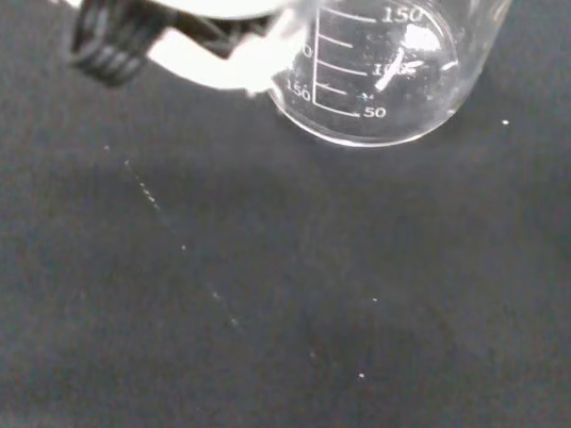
Prompt: What's the 3D distance the surface at x=54, y=151 to the surface at x=327, y=352? In mm, please.
Response: roughly 90 mm

Prompt: I'm trying to figure out if the surface at x=327, y=352 or the surface at x=25, y=114 is closer to the camera. Which?
Response: The surface at x=327, y=352 is in front.

Prompt: Measure how far the surface at x=321, y=268 and the surface at x=227, y=179 are from each other. In mm, please.
Response: Roughly 35 mm in a straight line.

Prompt: What's the camera's distance to the surface at x=321, y=268? In mm, please.
Response: That's 162 mm.

Prompt: how far away is the surface at x=523, y=344 from the camera in this shot
In mm, please.
Response: The camera is 155 mm from the surface at x=523, y=344.

Prompt: At what distance from the camera does the surface at x=516, y=262 appear? In mm, please.
Response: About 165 mm.

Prompt: How far does the surface at x=227, y=179 lie from the point of view of this shot? In mm, please.
Response: The camera is 173 mm from the surface at x=227, y=179.

Prompt: depth from camera for the surface at x=54, y=151
In mm, please.
Response: Somewhere near 175 mm.

